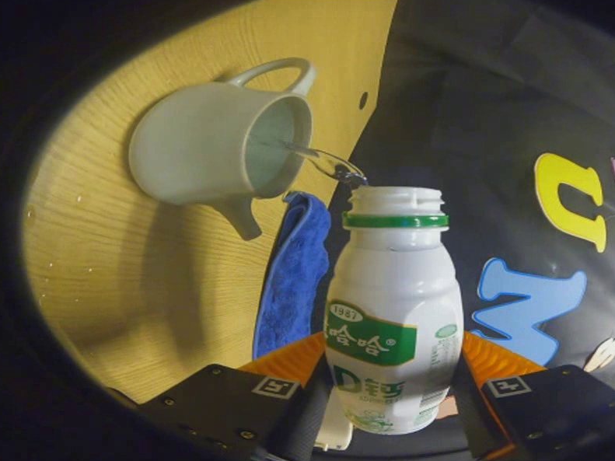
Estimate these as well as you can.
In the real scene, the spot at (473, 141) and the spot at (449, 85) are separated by 16.3 cm, point to point.
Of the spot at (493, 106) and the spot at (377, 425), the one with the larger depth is the spot at (493, 106).
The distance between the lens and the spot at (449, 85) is 34.0 cm.
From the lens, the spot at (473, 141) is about 37.0 cm away.
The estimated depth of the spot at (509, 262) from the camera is 36.8 cm.
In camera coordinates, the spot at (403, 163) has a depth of 45.4 cm.
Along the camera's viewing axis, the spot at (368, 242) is 8.3 cm out.
